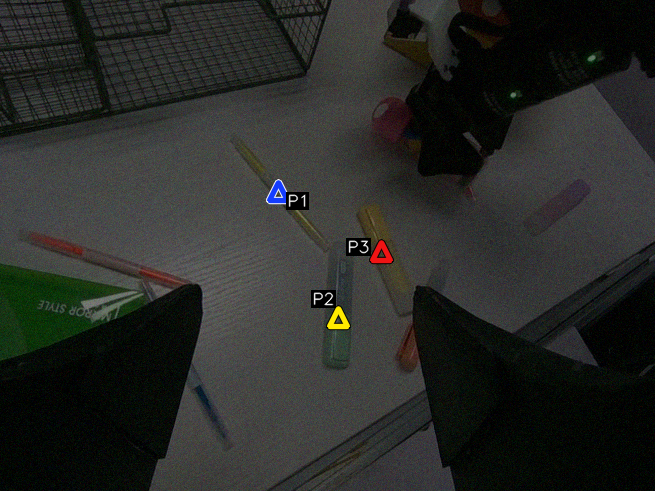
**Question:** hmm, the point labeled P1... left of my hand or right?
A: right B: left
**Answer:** B

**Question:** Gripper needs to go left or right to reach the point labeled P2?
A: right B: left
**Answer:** A

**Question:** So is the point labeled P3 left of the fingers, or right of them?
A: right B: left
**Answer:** A

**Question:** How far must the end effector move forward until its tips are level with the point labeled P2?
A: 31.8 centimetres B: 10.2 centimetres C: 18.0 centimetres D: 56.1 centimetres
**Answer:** B

